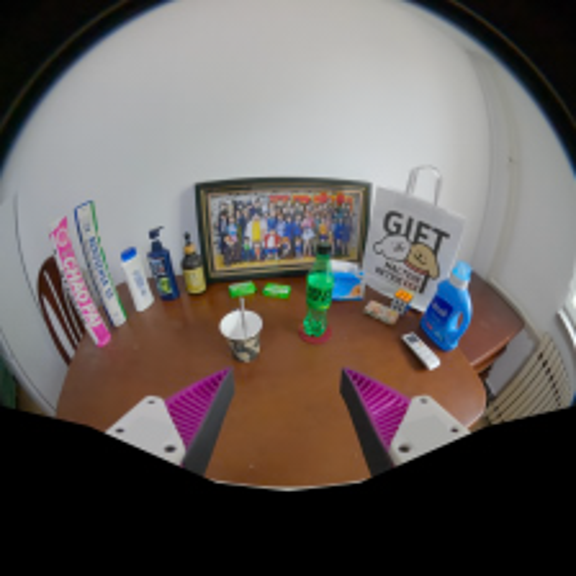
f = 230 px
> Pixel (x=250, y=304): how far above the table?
0.0 cm
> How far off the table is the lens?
43.0 cm
